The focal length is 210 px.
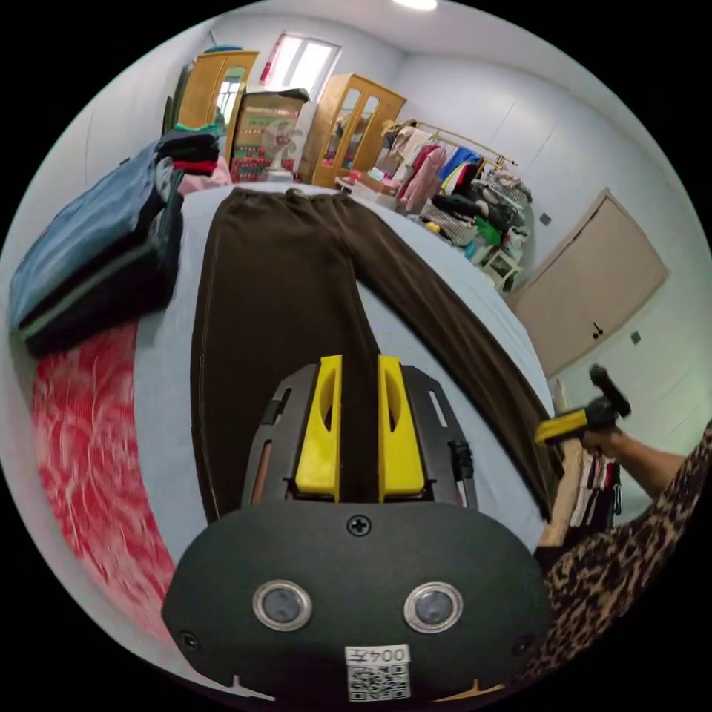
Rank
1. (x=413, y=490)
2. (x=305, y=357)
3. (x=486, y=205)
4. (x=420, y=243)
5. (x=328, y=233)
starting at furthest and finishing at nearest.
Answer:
(x=486, y=205), (x=420, y=243), (x=328, y=233), (x=305, y=357), (x=413, y=490)

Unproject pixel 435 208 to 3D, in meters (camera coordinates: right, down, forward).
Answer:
(0.604, -1.205, 1.313)

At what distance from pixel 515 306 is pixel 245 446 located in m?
2.597

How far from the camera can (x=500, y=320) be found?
56.2cm

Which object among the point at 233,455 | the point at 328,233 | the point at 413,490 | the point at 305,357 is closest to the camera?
the point at 413,490

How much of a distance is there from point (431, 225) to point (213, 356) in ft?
5.636

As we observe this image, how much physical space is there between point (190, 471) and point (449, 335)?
18.19 inches

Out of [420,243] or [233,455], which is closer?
[233,455]

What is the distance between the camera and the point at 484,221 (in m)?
1.373

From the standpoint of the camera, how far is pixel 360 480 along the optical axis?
0.212 m

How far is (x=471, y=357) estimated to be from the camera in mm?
394

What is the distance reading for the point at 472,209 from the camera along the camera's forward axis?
1.233 metres

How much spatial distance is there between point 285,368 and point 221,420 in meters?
0.099

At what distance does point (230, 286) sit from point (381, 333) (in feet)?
0.852

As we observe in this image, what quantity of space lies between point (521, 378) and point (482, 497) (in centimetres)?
32.9

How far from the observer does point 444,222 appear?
4.339 ft

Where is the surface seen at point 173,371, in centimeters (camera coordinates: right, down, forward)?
(-22.8, 1.1, 19.5)

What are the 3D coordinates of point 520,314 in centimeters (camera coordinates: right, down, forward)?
(176.1, -52.8, 184.1)

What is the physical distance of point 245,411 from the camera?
0.208 meters

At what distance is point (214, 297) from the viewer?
262mm

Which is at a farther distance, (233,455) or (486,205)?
(486,205)

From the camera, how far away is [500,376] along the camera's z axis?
40.3 cm
